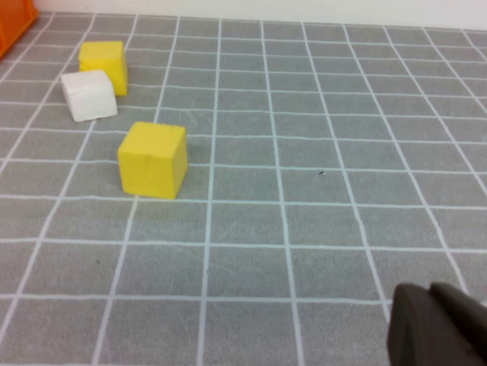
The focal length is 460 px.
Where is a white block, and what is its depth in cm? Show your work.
Position in the image: (88, 89)
Edge pixels: (84, 71), (94, 118)
Size in the image = sqrt((94 - 84)^2 + (118 - 71)^2) = 48 px
Physical size ≈ 3.8 cm
Distance = focal length * physical size / size in the image = 460 * 3.8 / 48 = 36.4 cm
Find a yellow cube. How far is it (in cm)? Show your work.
Position in the image: (153, 155)
Edge pixels: (148, 195), (157, 124)
Size in the image = sqrt((157 - 148)^2 + (195 - 124)^2) = 72 px
Physical size ≈ 4.8 cm
Distance = focal length * physical size / size in the image = 460 * 4.8 / 72 = 30.7 cm
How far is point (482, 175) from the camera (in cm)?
34.3
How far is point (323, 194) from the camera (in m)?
0.317
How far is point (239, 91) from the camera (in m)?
0.424
